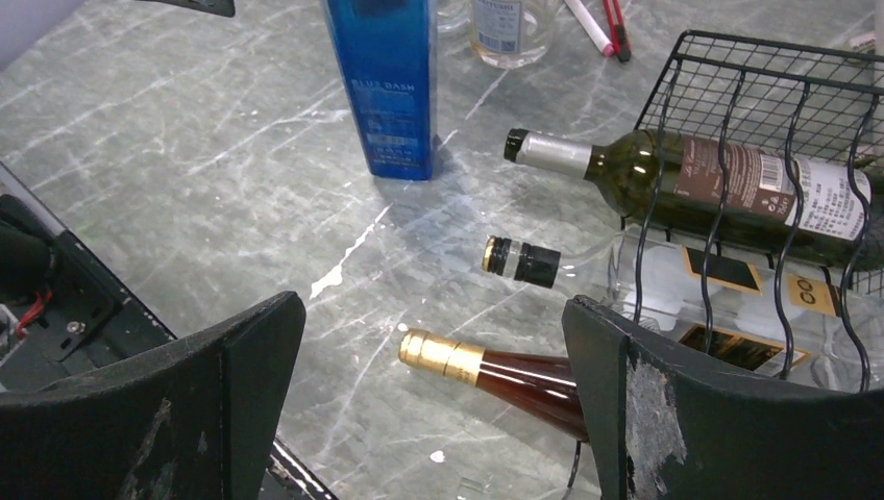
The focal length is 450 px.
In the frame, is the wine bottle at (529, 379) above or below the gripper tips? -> below
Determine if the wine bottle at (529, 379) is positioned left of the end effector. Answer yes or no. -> no
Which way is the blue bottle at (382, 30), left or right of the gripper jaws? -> left
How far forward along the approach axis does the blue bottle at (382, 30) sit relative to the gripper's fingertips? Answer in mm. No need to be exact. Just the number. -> 189
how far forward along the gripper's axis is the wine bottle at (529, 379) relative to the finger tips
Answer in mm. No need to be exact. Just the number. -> 51
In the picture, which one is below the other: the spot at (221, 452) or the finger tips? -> the spot at (221, 452)
